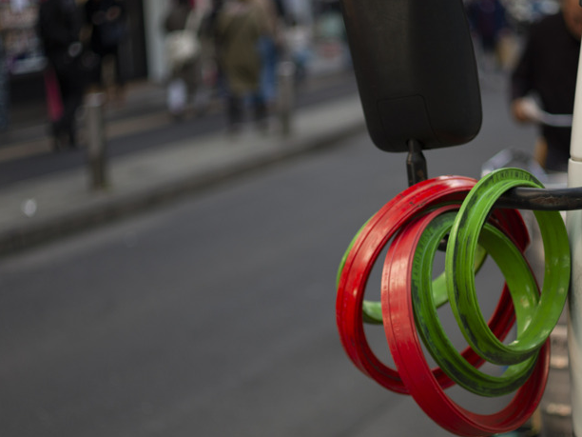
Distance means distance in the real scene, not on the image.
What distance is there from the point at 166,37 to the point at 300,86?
5169 millimetres

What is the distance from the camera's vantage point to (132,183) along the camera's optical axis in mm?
11878

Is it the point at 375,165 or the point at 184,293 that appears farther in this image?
the point at 375,165

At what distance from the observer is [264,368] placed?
6320 millimetres

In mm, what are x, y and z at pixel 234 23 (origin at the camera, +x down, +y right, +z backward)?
(-2658, -768, -15411)

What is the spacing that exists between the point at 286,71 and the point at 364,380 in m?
8.97

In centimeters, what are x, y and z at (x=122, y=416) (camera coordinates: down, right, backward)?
(101, -86, -570)

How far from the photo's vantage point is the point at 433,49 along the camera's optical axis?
7.39 feet

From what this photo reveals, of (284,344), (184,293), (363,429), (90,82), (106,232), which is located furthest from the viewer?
(90,82)

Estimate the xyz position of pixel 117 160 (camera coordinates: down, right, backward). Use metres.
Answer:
(-0.70, -2.09, -13.62)

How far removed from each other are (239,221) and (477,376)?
8.19 metres

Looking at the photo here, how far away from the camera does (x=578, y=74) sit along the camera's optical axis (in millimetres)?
2508

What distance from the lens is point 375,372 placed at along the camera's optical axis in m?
2.47

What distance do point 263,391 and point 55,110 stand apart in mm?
11281

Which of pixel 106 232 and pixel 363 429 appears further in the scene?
pixel 106 232

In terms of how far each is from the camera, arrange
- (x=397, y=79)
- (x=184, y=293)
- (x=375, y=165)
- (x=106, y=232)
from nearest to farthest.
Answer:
(x=397, y=79) → (x=184, y=293) → (x=106, y=232) → (x=375, y=165)

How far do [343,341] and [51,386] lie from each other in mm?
4068

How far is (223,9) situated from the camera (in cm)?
1678

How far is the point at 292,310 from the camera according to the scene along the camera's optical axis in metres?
7.37

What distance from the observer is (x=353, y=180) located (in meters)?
12.3

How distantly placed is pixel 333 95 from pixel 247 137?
569 cm

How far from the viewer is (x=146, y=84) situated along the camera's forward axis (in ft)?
72.9
